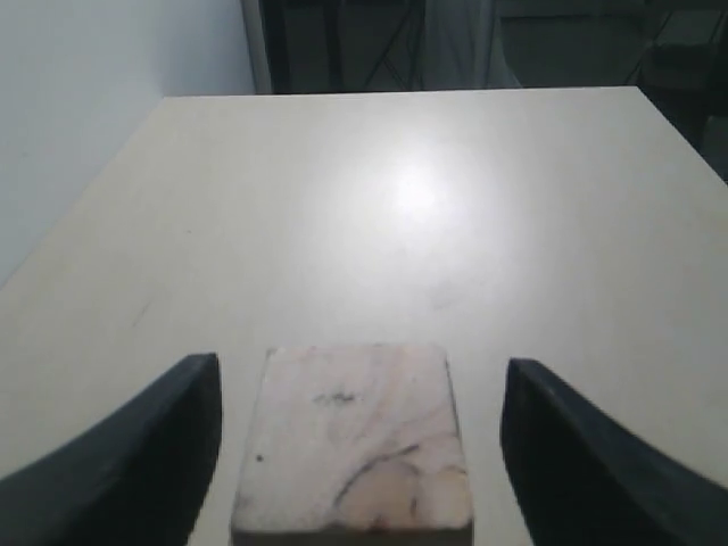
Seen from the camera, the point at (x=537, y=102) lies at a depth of 31 inches.
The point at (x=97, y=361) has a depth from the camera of 17 inches.
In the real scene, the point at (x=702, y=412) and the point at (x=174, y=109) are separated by 29 inches, point to point.
